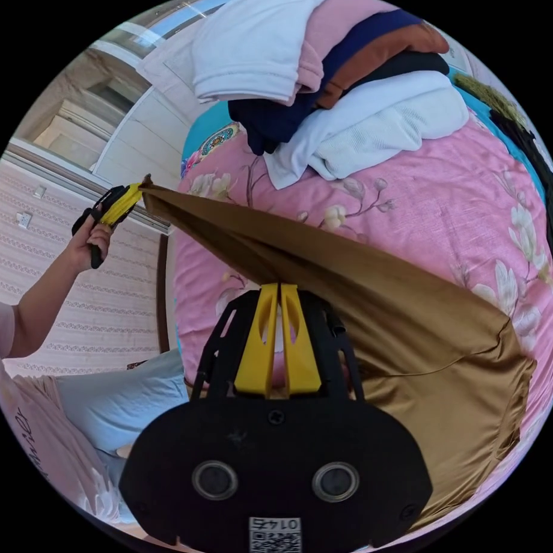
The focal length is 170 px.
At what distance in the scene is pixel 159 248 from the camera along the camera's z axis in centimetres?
138.0

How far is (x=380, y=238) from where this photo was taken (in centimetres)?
15.8

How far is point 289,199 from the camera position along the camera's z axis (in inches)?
8.41

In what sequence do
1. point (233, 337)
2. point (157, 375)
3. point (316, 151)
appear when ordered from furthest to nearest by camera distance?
point (157, 375) > point (316, 151) > point (233, 337)

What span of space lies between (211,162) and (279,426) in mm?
458

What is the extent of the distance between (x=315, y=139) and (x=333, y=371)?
0.22 m

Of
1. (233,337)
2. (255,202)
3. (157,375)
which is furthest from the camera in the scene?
(157,375)

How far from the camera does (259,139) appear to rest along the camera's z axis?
0.577ft

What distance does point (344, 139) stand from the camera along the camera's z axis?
153mm

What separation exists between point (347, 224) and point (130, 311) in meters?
1.46

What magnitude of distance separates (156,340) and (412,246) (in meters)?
1.56

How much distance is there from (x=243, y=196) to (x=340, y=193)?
14.9cm

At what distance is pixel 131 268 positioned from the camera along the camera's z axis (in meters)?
1.09

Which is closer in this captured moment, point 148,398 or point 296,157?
point 296,157

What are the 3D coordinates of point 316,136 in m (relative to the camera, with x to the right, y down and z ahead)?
(0.044, -0.158, 0.151)

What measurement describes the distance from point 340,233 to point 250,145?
16.8cm

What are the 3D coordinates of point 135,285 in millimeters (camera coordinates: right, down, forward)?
(-1130, 56, 1080)

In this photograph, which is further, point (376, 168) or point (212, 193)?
point (212, 193)

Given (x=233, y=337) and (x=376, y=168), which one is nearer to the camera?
(x=233, y=337)

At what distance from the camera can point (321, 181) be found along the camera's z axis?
205 millimetres

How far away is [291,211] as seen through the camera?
0.21 metres

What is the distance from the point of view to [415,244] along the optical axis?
141mm

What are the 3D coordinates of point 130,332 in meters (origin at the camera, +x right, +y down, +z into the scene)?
(-1.077, 0.392, 0.922)
